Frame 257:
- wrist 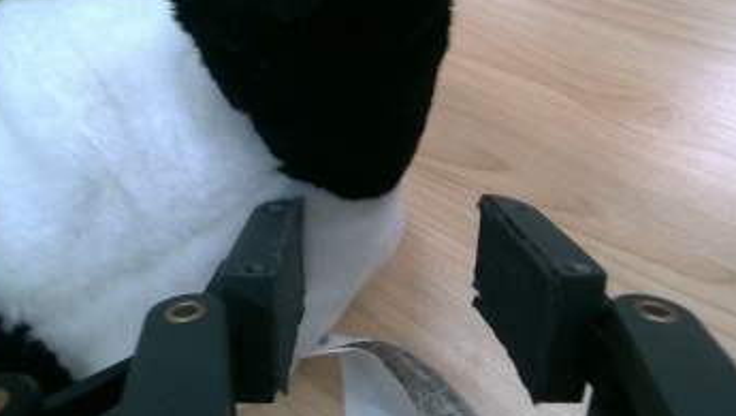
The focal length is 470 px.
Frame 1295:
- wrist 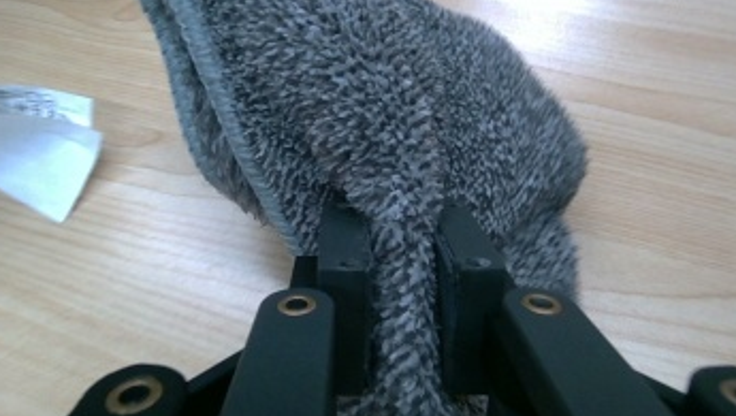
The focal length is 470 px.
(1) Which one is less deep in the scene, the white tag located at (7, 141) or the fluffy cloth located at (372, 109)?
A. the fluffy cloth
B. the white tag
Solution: A. the fluffy cloth
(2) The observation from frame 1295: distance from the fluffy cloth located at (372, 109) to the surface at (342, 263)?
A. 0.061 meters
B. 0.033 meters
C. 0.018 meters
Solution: B. 0.033 meters
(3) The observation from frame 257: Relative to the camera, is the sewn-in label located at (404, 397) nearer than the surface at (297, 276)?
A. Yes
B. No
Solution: B. No
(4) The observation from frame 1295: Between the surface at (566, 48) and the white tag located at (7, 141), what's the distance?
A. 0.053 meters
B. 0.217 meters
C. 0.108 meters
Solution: B. 0.217 meters
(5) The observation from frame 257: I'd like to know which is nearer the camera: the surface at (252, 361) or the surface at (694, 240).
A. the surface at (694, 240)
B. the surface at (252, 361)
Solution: B. the surface at (252, 361)
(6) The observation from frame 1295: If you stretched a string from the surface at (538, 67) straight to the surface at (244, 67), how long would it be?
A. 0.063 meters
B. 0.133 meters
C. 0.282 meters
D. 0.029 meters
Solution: B. 0.133 meters
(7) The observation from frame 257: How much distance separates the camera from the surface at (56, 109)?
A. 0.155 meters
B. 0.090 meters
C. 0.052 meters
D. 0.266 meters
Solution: B. 0.090 meters
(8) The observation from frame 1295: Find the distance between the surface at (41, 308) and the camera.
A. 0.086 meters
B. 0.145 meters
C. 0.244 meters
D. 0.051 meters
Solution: B. 0.145 meters
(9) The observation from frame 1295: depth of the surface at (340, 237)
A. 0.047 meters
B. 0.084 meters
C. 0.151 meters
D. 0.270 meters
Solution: B. 0.084 meters
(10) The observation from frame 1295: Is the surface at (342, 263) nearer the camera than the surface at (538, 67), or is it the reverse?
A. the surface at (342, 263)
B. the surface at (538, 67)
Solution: A. the surface at (342, 263)
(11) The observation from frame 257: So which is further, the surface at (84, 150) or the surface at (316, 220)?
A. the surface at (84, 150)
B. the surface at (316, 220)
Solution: B. the surface at (316, 220)
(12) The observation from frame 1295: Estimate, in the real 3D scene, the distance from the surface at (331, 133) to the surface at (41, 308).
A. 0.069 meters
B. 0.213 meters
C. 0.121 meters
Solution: C. 0.121 meters
